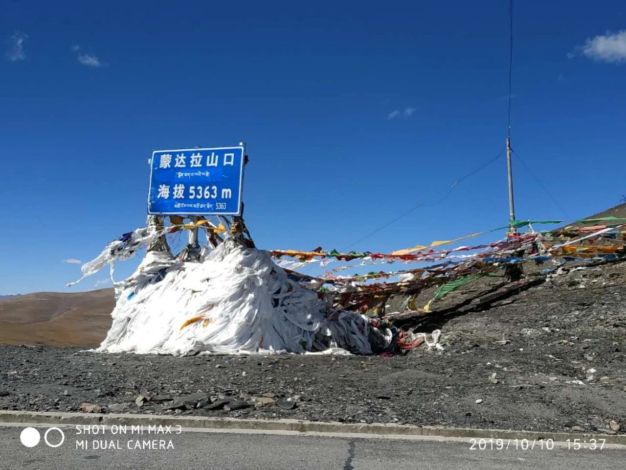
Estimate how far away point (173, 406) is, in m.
6.68
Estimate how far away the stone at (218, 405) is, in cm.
673.0
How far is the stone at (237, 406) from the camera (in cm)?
671.9
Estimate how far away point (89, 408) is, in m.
6.55
